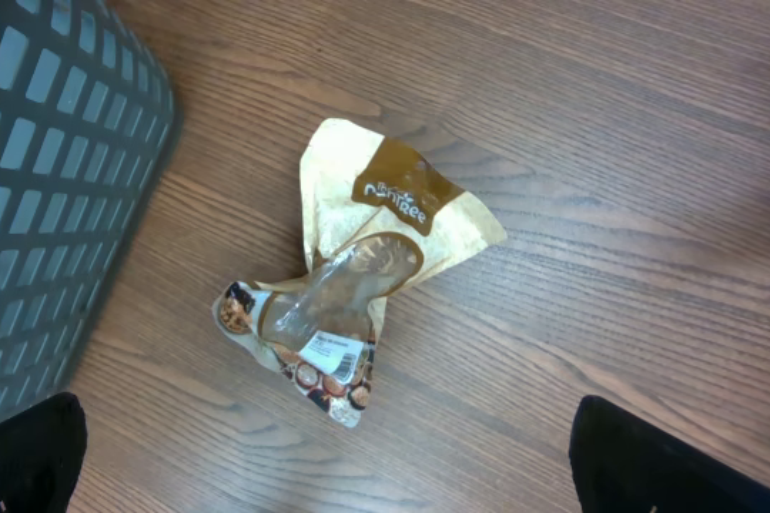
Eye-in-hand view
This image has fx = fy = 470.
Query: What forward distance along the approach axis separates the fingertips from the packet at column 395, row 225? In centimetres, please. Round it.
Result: 23 cm.
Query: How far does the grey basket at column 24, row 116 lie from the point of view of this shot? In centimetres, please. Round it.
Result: 24 cm.
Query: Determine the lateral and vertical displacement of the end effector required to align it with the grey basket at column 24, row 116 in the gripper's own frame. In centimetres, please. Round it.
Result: Left by 15 cm and up by 3 cm.
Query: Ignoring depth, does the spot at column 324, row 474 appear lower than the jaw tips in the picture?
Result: Yes.
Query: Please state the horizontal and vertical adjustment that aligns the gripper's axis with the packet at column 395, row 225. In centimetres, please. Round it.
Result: Right by 5 cm and down by 5 cm.
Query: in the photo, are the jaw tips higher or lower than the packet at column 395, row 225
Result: Lower.
